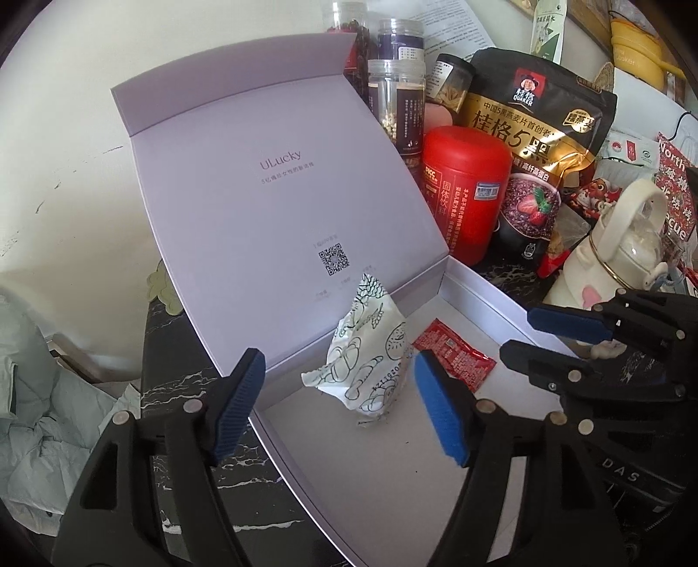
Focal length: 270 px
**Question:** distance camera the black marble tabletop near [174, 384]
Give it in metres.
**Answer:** 0.223 metres.

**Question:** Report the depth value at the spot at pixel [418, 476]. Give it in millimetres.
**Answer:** 158 millimetres.

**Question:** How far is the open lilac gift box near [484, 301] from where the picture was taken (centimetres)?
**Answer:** 22.8 centimetres.

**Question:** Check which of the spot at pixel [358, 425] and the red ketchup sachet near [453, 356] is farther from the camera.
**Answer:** The red ketchup sachet near [453, 356].

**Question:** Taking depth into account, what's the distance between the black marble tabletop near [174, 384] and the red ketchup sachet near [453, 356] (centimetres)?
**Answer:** 27.8 centimetres.

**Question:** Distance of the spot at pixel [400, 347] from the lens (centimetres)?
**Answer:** 16.7 centimetres.

